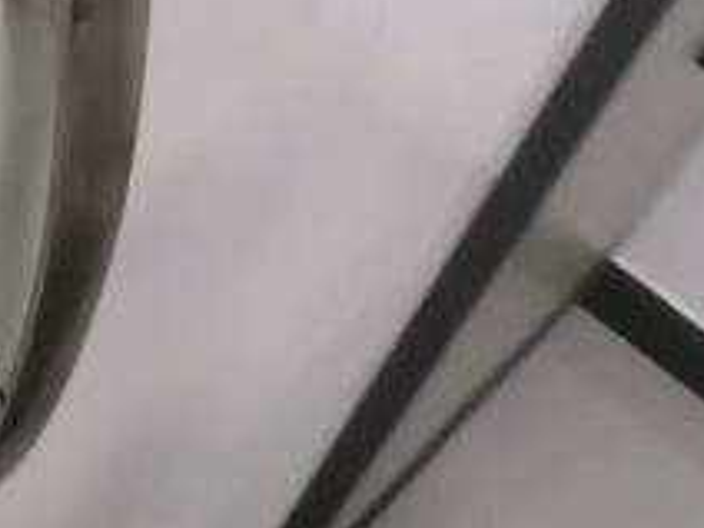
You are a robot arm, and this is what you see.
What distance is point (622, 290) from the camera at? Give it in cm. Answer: 121.9 centimeters
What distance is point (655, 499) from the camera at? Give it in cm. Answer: 113.8 centimeters
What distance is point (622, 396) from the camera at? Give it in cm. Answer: 123.4 centimeters
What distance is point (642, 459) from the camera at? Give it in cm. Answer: 117.5 centimeters
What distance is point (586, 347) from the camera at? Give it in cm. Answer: 126.7 centimeters
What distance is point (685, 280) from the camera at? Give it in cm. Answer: 118.2 centimeters
